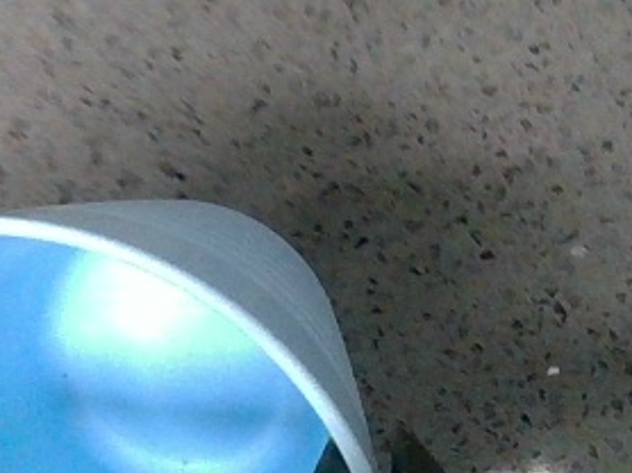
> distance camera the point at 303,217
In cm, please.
Estimated at 18.6 centimeters.
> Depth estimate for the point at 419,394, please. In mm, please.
Depth: 184 millimeters.
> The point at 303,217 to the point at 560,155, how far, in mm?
About 53 millimeters apart.
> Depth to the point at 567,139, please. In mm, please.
Estimated at 184 millimeters.
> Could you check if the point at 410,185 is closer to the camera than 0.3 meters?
Yes
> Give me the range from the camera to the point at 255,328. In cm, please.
Maybe 7.9 centimeters.
